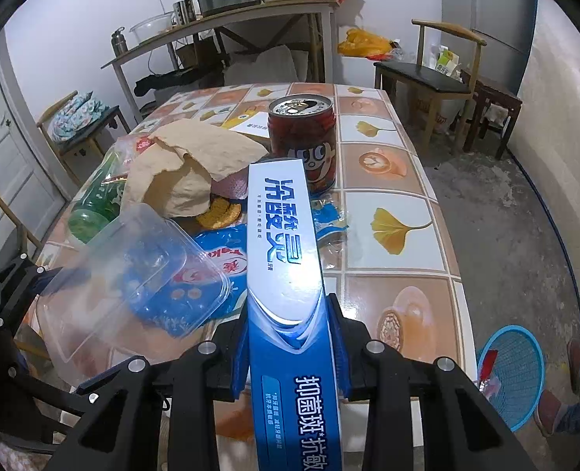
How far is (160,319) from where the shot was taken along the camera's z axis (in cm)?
17.1

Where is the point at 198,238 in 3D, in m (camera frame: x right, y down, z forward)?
(-0.089, 0.002, 0.222)

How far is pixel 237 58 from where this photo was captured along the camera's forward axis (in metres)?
1.207

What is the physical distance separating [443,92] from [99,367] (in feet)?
3.830

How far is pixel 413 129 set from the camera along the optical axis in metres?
1.190

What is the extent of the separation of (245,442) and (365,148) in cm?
33.7

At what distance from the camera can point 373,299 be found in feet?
0.565

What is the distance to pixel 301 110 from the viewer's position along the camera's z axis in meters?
0.189

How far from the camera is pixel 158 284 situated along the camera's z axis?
0.189 m

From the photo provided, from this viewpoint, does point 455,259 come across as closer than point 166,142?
Yes

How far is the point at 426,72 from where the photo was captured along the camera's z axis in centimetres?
82.9

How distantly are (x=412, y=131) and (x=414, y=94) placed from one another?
23.1 cm

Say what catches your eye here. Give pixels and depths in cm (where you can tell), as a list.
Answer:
- crumpled brown paper bag [186, 169]: 20.6 cm
- red can [303, 142]: 19.6 cm
- blue mesh basket [515, 381]
- tiled table [390, 220]: 21.6 cm
- shelf table [222, 21]
- blue snack wrapper [213, 268]: 19.7 cm

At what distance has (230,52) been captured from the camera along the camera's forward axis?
1590 mm

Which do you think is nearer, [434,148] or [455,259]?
[455,259]

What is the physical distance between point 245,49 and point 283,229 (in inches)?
80.06

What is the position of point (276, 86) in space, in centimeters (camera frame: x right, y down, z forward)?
(-3.2, -35.3, 49.3)

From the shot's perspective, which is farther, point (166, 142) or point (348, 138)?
point (348, 138)
